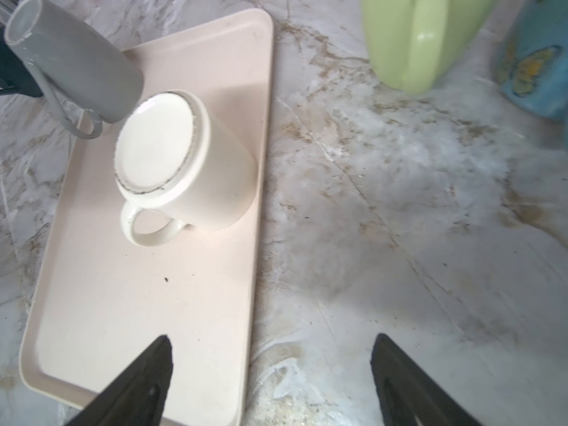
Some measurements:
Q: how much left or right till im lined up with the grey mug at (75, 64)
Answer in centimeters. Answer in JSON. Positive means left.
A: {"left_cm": 20}
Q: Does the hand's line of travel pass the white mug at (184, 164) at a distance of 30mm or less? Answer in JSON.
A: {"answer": false}
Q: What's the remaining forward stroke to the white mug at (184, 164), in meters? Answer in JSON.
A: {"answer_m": 0.08}
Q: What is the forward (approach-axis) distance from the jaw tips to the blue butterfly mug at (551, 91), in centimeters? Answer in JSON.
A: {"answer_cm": 9}
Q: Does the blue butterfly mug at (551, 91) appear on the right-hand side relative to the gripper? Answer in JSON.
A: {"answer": true}
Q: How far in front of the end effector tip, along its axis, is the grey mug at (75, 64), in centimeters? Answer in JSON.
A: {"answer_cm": 22}
